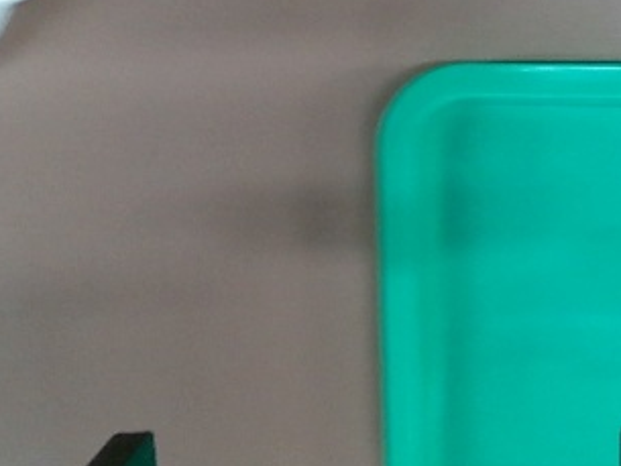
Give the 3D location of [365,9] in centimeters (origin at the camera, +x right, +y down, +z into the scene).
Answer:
(2.3, -9.6, 33.1)

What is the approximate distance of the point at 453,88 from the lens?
0.313 meters

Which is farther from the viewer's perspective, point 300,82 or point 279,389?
point 279,389

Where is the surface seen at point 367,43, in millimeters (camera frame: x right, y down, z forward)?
(25, -82, 337)

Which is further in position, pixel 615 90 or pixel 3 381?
pixel 3 381

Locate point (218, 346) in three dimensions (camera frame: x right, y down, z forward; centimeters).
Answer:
(-4.3, 5.5, 40.8)

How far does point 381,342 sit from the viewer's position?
0.365 metres

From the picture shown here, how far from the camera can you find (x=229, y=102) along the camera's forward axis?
1.174 feet

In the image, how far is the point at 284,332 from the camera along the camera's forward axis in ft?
1.308

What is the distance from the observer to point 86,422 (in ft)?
1.437

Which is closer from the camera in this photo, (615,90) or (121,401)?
(615,90)

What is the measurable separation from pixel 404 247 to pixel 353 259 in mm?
39

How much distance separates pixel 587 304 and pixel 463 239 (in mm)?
68

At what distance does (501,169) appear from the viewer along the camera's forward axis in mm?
347

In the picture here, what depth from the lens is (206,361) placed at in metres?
0.412

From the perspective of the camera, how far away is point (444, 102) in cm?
31.6

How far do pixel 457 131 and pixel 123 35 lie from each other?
152 millimetres

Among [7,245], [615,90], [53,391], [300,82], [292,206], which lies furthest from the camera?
[53,391]

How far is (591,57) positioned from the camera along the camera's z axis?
1.054 feet

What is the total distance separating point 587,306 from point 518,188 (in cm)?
6.9

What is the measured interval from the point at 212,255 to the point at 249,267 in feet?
0.060

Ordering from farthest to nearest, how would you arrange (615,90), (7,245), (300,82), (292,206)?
(7,245) → (292,206) → (300,82) → (615,90)

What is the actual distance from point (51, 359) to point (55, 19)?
17.1 cm
